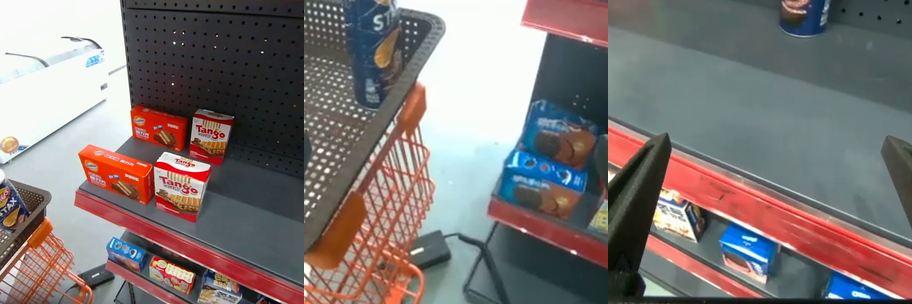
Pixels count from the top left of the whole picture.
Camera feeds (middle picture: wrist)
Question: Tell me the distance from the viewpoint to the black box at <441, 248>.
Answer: 112.9 centimetres

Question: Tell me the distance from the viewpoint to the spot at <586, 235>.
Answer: 67.2 centimetres

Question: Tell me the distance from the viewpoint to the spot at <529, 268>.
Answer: 104.4 centimetres

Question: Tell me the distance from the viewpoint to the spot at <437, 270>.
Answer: 110.4 centimetres

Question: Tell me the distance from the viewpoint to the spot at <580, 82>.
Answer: 75.9 centimetres

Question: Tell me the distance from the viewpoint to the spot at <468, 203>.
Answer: 134.6 centimetres

